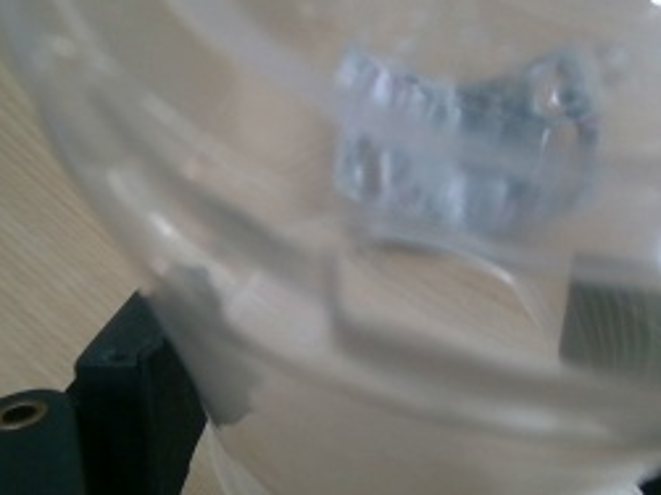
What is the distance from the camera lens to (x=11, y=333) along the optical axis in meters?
0.16

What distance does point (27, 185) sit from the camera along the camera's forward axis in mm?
186

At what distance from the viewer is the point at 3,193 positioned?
0.18 m

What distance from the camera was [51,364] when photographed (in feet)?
0.52

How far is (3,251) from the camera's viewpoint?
0.575 feet

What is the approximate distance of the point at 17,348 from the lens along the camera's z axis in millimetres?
161

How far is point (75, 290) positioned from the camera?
6.61 inches

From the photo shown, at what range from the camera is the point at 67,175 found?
18.8 cm

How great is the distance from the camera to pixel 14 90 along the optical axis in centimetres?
20.5

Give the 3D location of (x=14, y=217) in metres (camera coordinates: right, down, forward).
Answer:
(-0.099, -0.009, 0.181)
